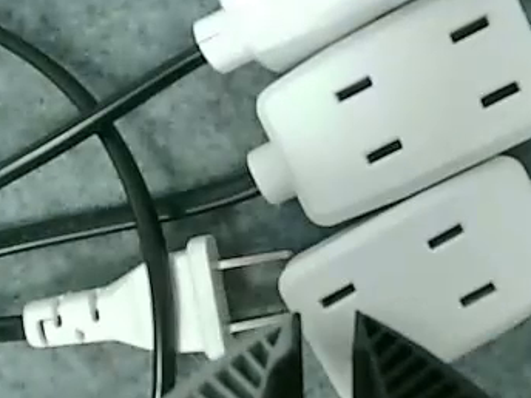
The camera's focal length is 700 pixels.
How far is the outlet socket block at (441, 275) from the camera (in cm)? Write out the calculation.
Physical size ≈ 2.6 cm
Edge pixels: (405, 202), (476, 346)
Apparent size = sqrt((476 - 405)^2 + (346 - 202)^2) = 161 px
Distance = focal length * physical size / apparent size = 700 * 2.6 / 161 = 11.3 cm
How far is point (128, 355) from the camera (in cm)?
12.7
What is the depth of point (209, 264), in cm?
11.7
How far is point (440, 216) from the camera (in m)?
0.110
